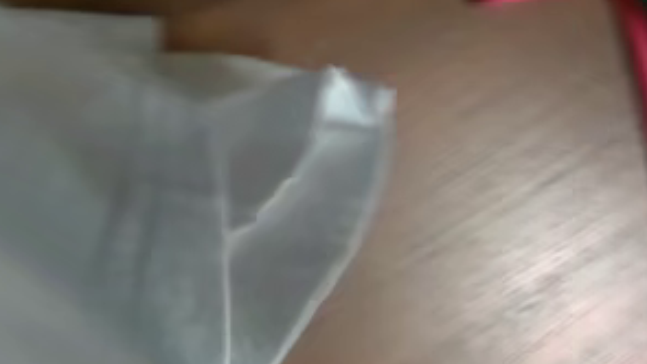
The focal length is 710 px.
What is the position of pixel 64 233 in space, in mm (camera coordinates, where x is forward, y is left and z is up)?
(263, 100, -20)

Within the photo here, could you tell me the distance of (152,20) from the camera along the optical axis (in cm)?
29.0

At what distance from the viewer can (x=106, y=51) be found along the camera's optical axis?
0.270 m

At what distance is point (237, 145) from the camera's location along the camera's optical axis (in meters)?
0.285

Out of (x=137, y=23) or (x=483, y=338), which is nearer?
(x=137, y=23)

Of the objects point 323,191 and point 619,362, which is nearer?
point 323,191

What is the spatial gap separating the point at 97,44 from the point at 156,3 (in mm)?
36

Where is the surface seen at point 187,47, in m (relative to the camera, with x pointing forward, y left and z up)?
(0.297, 0.058, 0.057)

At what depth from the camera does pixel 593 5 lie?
34.8cm

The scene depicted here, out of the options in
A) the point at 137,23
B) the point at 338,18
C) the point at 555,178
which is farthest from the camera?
the point at 555,178

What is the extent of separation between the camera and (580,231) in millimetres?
362

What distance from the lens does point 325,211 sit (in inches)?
11.87

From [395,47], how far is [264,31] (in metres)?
0.060

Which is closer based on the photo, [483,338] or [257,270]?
[257,270]

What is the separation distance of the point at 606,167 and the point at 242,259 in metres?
0.186

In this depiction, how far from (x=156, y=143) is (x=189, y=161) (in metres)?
0.015

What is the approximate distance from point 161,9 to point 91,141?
6.6 cm

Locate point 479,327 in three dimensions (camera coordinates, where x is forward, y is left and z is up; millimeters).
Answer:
(354, -72, -70)

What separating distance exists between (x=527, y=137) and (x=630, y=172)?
5.7 cm

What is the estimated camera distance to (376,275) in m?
0.336

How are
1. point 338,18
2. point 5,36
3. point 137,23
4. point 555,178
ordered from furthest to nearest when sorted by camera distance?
1. point 555,178
2. point 338,18
3. point 137,23
4. point 5,36

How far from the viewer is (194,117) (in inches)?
10.94

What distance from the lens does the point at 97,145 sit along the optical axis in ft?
0.873
